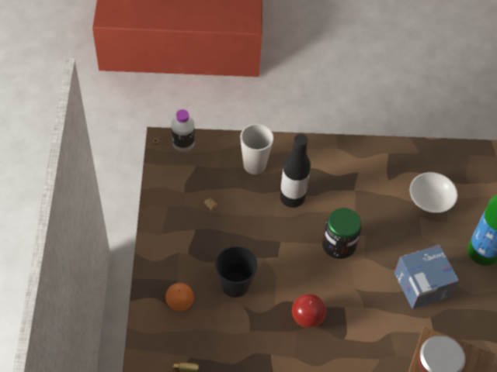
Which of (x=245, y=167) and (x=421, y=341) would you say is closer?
(x=421, y=341)

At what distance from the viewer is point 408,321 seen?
1990 millimetres

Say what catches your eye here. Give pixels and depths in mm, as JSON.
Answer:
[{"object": "bottle", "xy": [296, 173], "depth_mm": 2020}, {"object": "plug", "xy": [185, 367], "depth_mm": 1893}]

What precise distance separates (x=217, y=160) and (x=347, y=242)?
0.402 metres

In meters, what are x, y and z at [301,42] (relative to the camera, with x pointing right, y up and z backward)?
(0.193, 0.522, -3.318)

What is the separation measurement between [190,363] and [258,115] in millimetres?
1380

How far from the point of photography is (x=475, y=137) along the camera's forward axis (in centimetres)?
311.2

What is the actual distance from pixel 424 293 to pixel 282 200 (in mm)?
400

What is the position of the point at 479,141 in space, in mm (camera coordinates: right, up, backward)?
(571, 110, -2263)

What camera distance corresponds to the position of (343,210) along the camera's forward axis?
79.27 inches

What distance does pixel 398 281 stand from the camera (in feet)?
6.693

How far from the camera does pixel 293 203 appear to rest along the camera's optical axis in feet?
6.960

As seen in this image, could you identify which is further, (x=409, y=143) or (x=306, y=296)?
(x=409, y=143)

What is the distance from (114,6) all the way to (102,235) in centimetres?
87.6

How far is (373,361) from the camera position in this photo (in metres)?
1.936

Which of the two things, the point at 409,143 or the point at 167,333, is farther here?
the point at 409,143

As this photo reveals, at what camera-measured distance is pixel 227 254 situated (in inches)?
77.87

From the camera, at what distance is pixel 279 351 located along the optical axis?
6.366ft
